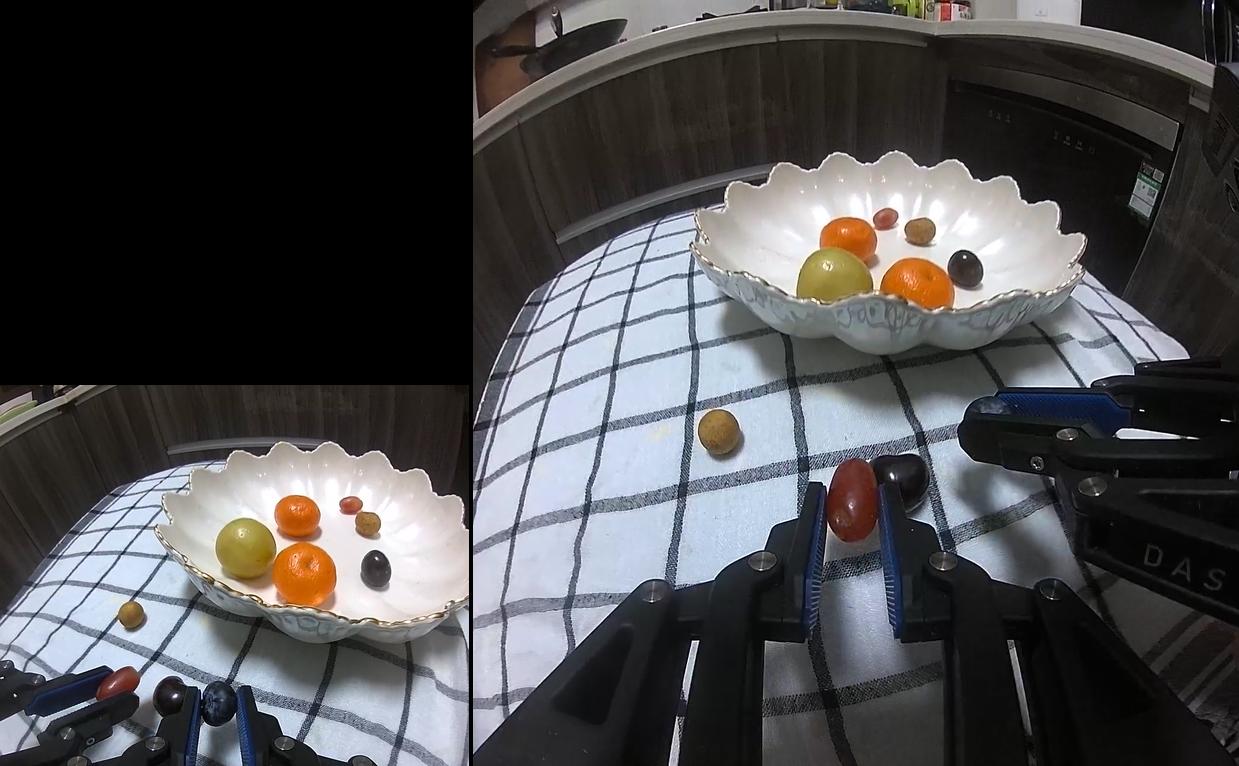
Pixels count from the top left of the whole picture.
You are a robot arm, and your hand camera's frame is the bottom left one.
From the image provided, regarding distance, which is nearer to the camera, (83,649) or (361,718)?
(361,718)

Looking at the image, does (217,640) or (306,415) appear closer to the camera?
(217,640)

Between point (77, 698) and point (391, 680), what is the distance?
197mm

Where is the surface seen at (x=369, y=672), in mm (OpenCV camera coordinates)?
(92, 61, 148)

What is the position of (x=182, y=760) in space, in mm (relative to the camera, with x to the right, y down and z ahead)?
(-15, 56, 63)

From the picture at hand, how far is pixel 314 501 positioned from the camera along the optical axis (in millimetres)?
300

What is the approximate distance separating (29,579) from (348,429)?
86.7 centimetres

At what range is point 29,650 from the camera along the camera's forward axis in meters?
0.20

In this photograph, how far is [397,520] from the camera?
0.784ft

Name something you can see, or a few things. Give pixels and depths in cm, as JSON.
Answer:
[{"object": "checked cloth", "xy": [362, 692], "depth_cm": 13.9}, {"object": "longan", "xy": [131, 615], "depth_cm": 19.9}, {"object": "dark cherry", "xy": [169, 694], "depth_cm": 13.6}, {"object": "blueberry", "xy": [218, 703], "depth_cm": 10.4}]

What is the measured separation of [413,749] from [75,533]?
0.47m

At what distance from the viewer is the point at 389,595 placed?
18.3 cm

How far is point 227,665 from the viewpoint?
0.559ft

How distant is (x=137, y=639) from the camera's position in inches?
7.78

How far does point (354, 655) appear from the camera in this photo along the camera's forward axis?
0.16 meters

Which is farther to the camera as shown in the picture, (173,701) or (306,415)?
(306,415)

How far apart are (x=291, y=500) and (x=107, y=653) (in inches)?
8.52

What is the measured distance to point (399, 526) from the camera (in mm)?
235
